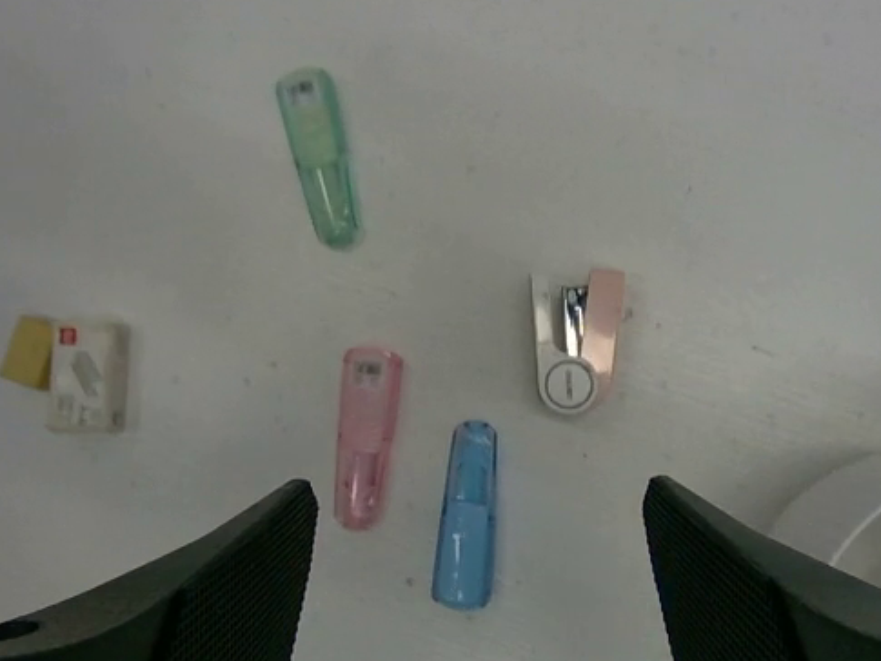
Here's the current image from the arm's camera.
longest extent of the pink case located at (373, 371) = 8.5 cm
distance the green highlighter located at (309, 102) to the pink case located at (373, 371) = 13.1 cm
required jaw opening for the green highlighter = 2.4 cm
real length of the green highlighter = 8.7 cm
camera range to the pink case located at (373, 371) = 32.7 cm
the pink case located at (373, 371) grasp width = 2.4 cm
